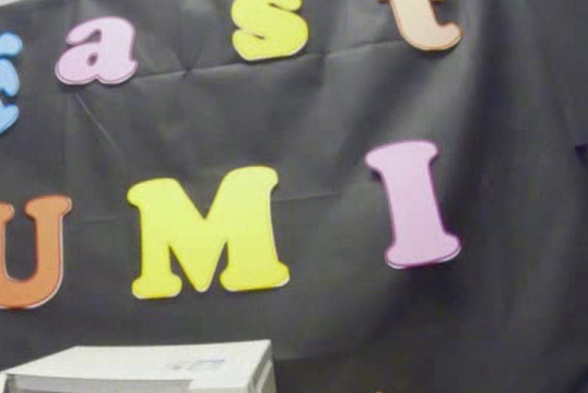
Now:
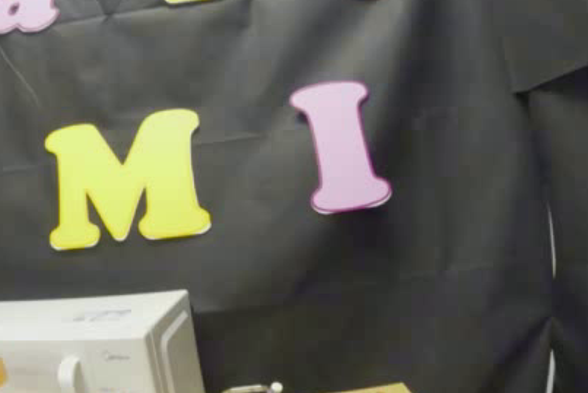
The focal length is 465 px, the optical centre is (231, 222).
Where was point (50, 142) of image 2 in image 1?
[132, 194]
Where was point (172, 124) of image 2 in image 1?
[253, 181]
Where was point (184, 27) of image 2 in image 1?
[261, 83]
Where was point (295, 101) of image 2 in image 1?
[369, 160]
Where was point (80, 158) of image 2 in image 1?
[163, 211]
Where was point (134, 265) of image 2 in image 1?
[216, 315]
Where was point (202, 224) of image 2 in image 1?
[281, 277]
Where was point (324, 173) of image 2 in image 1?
[398, 229]
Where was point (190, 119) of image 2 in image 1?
[269, 176]
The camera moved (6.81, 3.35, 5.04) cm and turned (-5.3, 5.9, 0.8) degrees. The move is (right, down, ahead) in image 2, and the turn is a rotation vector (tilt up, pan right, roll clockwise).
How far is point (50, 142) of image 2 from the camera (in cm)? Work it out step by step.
In image 1: (132, 194)
Lens distortion: too large to triangulate
Estimated depth: about 97.3 cm
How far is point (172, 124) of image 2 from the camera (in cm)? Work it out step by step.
In image 1: (253, 181)
Lens distortion: too large to triangulate
Estimated depth: about 96.2 cm
